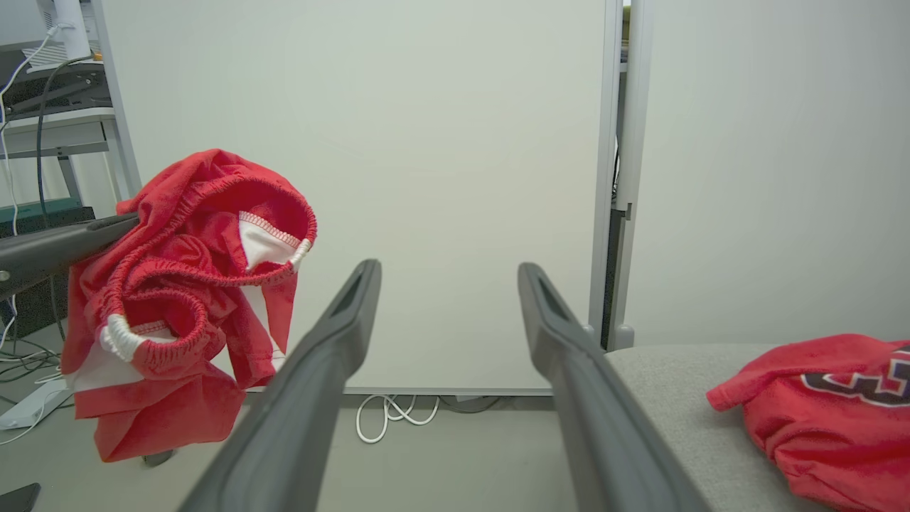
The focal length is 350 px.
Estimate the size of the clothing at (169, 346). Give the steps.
Actual size ≈ 20.3 cm
Endpoints: (141, 455), (220, 150)
Size in pixels = √((220 - 141)² + (455 - 150)²) = 315 px
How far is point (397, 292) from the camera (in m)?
0.765
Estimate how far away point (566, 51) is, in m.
0.597
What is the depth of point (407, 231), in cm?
72.2
